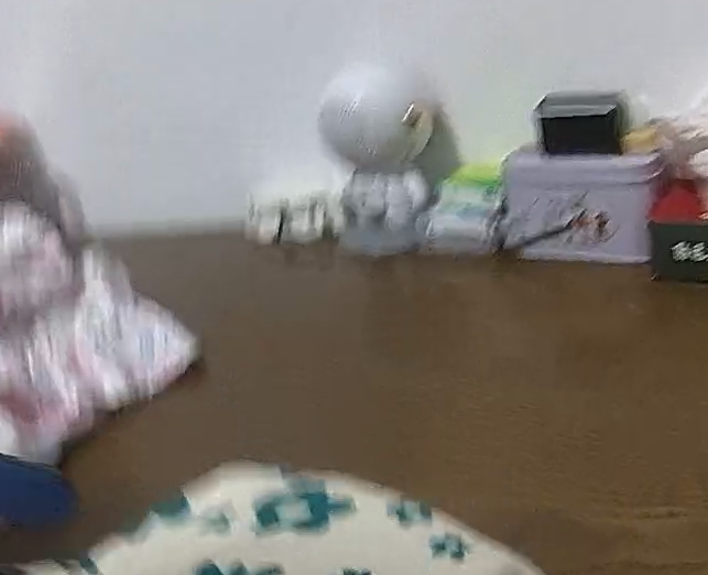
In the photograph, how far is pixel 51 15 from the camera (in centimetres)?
77.7

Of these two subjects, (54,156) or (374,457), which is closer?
(374,457)

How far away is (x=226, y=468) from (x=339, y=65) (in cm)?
39.0

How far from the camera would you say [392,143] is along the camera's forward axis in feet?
1.86

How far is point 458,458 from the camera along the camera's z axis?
0.32 m

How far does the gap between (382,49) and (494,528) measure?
428 millimetres

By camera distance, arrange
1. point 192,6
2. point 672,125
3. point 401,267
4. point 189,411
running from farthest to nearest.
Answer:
point 192,6 → point 401,267 → point 672,125 → point 189,411

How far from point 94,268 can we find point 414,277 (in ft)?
0.66

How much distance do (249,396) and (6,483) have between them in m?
0.21

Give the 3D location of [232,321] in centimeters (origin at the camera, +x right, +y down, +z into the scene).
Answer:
(-7.6, 2.1, 51.4)

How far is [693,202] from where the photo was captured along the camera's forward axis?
18.60 inches

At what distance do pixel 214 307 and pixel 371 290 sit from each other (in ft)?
0.35

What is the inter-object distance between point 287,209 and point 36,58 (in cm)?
36.5

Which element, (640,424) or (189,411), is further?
(189,411)

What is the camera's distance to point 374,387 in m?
0.39

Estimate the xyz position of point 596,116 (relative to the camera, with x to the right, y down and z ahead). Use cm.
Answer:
(15.1, -10.8, 48.5)

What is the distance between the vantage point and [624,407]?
13.32 inches

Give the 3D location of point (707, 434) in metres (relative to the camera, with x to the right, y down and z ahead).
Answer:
(0.145, 0.052, 0.308)

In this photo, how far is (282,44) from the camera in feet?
2.15

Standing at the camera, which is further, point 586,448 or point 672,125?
point 672,125

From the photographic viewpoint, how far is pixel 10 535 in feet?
1.03

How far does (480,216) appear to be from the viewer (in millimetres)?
546

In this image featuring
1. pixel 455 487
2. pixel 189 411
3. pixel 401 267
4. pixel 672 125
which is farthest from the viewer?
pixel 401 267
